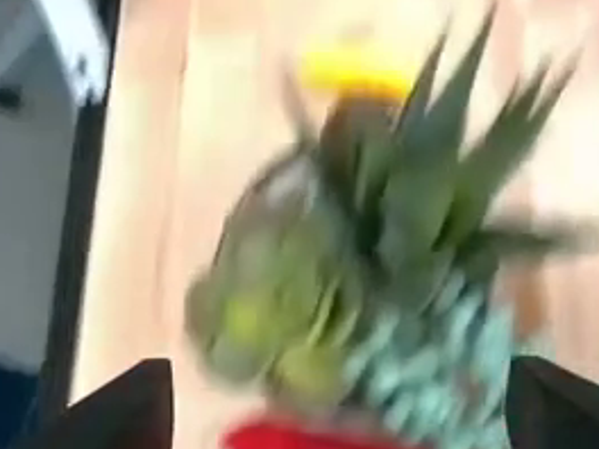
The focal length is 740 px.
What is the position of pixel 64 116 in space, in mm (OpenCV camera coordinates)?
(-540, -247, 1691)

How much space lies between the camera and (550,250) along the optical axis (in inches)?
8.43

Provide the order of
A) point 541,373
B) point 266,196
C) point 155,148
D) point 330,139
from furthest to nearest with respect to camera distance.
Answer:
point 155,148 → point 266,196 → point 330,139 → point 541,373

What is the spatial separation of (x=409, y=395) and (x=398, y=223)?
5.6 cm

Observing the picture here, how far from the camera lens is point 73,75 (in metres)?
0.43

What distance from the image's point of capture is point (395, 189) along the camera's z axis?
20.8 centimetres

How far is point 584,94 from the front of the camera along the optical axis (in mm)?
301

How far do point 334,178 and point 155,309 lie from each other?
0.17 meters

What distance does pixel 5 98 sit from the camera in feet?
5.87

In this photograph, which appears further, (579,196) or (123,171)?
(123,171)

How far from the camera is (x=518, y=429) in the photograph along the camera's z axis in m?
0.10

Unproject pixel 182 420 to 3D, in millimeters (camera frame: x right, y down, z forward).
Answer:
(-53, 89, 329)

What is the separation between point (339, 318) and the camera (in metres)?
0.23

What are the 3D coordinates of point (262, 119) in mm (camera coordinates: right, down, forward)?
(-19, -52, 369)

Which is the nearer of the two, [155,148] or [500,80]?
[500,80]

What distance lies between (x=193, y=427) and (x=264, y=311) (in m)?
0.11

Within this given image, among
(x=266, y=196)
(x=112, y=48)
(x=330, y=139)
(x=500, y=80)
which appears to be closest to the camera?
(x=330, y=139)

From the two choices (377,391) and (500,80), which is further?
(500,80)

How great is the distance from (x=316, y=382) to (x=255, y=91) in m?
0.18

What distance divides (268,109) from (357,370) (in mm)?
176

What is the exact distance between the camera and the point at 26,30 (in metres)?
1.68

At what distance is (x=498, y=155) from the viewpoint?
0.20 meters

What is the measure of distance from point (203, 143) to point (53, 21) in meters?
0.13
